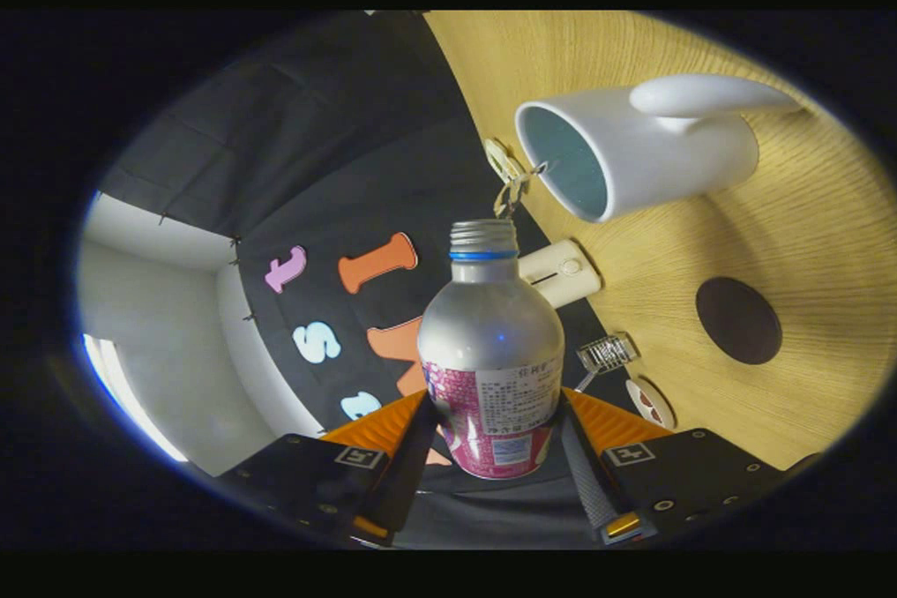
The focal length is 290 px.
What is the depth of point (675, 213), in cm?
18.8
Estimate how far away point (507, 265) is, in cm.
11.1
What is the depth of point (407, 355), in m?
0.94
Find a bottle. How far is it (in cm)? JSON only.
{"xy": [492, 334], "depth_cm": 10.1}
